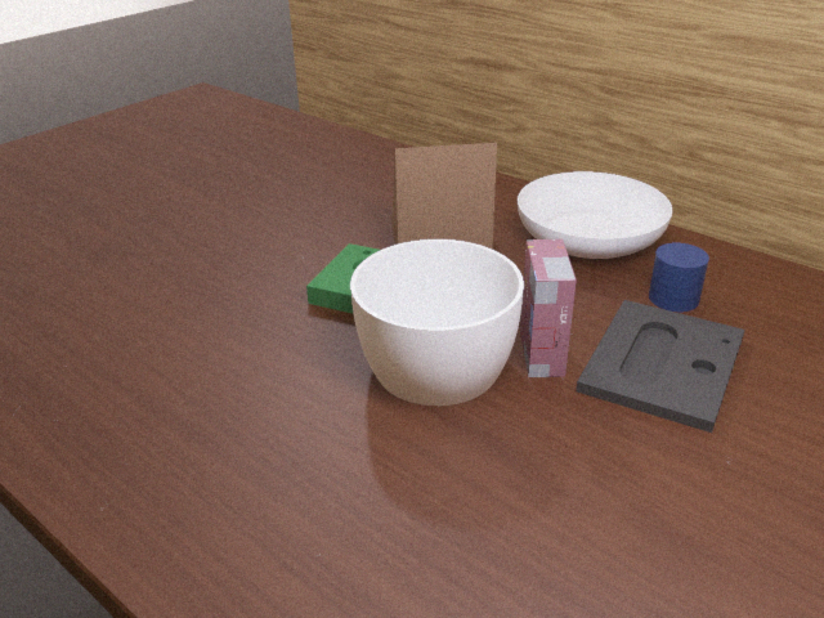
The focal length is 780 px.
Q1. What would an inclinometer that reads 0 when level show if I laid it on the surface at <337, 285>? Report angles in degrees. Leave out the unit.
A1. 1

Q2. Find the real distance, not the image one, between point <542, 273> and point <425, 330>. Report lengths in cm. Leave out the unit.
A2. 10.4

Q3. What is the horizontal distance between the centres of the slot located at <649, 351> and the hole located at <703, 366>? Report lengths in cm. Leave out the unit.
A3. 4.3

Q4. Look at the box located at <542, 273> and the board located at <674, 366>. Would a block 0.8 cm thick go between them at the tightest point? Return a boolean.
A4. true

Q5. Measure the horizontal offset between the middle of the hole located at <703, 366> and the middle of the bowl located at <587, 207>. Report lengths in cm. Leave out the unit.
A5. 23.7

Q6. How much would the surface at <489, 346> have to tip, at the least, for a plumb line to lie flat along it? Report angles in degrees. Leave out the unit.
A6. 4

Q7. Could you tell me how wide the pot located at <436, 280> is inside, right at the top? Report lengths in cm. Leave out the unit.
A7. 12.4

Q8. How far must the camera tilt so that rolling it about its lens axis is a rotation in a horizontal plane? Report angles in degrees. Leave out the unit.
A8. 56

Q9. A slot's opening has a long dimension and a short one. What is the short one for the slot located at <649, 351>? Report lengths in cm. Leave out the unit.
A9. 3.1

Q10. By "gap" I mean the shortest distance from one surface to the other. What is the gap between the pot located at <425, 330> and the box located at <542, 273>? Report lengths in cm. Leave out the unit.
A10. 0.7

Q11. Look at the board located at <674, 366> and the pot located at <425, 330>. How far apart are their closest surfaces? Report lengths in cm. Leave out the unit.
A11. 5.5

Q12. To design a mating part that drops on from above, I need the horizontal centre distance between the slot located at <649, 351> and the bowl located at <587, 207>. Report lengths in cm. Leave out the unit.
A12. 21.2

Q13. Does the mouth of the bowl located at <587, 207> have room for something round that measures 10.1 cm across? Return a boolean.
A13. true

